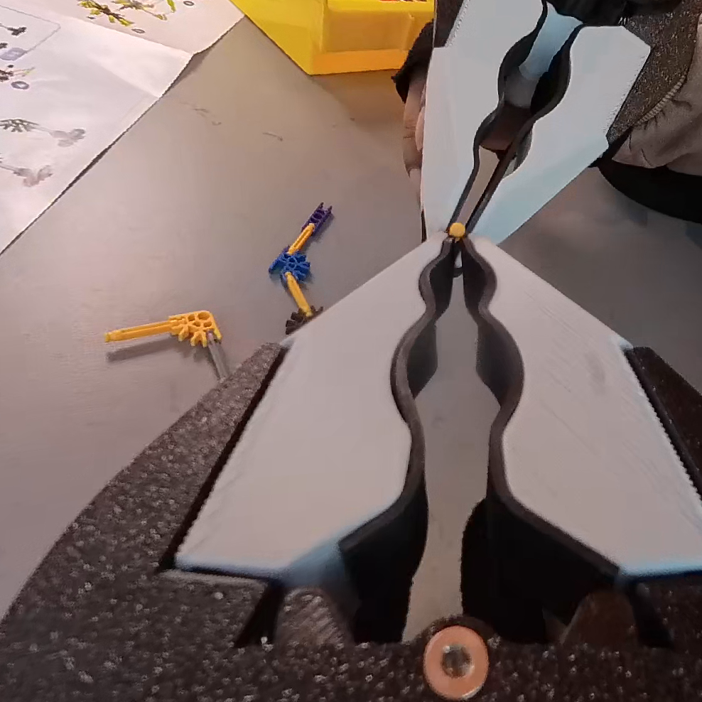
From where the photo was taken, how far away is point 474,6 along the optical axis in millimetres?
169

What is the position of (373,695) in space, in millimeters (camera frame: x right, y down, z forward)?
(3, 29, 53)

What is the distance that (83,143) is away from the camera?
281 millimetres

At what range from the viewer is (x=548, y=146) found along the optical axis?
16.2 centimetres

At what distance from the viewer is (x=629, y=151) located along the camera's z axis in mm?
320

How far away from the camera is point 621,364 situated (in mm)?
86

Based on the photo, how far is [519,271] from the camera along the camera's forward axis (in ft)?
0.36

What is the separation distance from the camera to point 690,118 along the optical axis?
287 mm

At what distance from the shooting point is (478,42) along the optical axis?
0.548ft

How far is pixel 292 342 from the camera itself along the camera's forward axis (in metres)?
0.10

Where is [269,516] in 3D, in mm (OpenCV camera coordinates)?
(-8, 19, 74)
